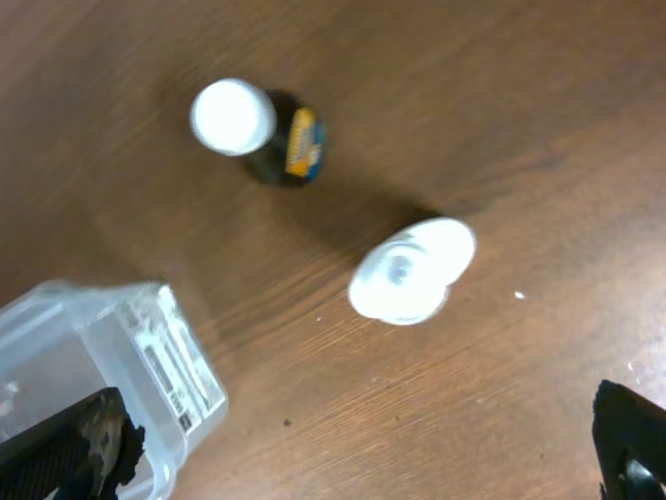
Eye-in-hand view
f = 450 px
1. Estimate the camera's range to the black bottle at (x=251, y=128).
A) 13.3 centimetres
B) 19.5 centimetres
B)
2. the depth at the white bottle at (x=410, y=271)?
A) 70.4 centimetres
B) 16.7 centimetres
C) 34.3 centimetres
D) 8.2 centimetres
B)
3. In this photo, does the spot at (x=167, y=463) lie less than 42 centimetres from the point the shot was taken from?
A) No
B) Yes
B)
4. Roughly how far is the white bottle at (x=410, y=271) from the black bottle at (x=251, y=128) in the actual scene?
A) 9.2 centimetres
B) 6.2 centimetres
A)
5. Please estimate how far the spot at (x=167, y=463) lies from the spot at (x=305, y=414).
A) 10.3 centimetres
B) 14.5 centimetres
A)
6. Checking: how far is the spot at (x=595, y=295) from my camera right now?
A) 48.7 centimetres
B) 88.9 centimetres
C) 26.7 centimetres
C)
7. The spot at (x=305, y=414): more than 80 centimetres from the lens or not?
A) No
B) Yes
A)
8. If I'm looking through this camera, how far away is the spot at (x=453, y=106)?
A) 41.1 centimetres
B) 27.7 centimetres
B)
